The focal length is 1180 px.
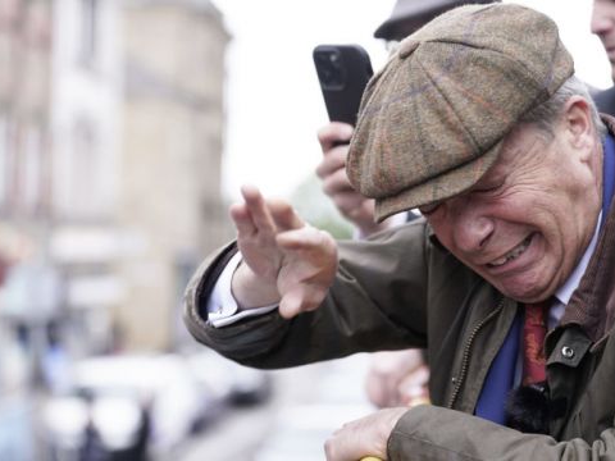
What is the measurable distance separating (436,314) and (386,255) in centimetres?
25

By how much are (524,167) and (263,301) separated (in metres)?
0.66

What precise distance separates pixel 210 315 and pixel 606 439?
94 centimetres

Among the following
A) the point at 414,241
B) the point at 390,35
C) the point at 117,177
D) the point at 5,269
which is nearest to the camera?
the point at 414,241

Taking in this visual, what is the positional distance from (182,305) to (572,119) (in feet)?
3.28

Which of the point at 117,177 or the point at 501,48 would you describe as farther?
the point at 117,177

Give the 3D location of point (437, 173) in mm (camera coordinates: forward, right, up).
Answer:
(1925, 212, 93)

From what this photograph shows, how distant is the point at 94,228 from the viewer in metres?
31.9

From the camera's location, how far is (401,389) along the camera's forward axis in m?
3.45

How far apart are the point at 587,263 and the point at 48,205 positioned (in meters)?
26.3

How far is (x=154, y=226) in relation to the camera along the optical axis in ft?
150

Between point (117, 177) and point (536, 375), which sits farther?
point (117, 177)

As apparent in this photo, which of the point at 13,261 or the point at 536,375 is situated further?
the point at 13,261

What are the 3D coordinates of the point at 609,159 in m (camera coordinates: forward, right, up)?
(2.07, 0.53, 0.12)

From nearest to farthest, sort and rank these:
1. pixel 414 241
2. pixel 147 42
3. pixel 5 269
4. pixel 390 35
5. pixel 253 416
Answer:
pixel 414 241
pixel 390 35
pixel 5 269
pixel 253 416
pixel 147 42

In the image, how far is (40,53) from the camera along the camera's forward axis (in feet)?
87.6

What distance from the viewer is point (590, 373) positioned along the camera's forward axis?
77.6 inches

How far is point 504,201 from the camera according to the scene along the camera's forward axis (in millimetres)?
1986

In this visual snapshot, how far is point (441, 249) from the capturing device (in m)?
2.38

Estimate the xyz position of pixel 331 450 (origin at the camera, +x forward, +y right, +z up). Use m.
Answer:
(2.10, 0.04, -0.39)

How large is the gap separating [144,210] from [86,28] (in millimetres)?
15418

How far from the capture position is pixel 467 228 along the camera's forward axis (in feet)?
6.63

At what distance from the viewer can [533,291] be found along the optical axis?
2071 millimetres
